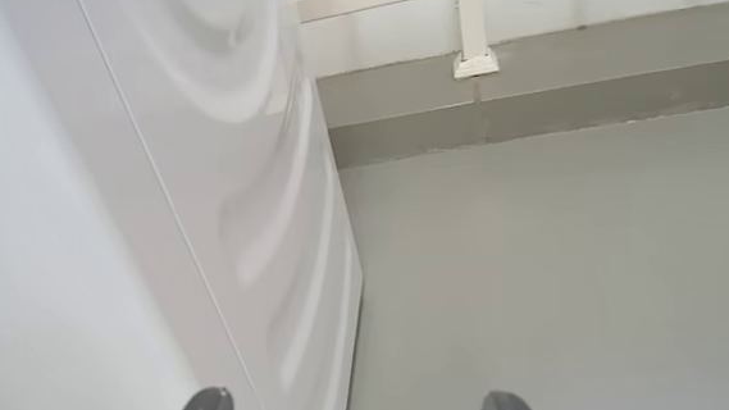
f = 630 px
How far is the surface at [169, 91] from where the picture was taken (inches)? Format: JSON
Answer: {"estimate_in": 13.0}
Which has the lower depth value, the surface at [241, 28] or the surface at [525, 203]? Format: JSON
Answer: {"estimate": "surface at [241, 28]"}
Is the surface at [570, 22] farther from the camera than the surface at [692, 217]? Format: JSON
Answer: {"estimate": true}
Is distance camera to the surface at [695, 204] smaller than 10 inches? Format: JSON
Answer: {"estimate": false}
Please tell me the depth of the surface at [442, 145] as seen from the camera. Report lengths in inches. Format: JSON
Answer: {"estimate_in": 41.1}
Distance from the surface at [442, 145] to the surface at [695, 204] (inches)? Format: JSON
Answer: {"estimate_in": 15.2}
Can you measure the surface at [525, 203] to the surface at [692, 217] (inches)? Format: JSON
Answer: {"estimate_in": 7.8}
